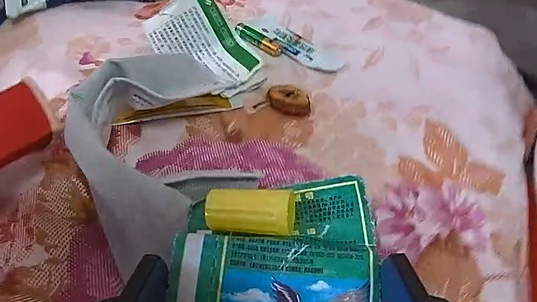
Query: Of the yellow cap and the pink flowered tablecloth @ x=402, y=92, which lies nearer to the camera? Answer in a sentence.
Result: From the camera's viewpoint, the closer of the yellow cap and the pink flowered tablecloth is the yellow cap.
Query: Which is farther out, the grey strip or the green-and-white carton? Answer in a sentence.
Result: When the grey strip and the green-and-white carton are compared by camera distance, the farther is the green-and-white carton.
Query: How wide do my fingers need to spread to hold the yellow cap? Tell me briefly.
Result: The yellow cap has a width of 1.5 centimeters.
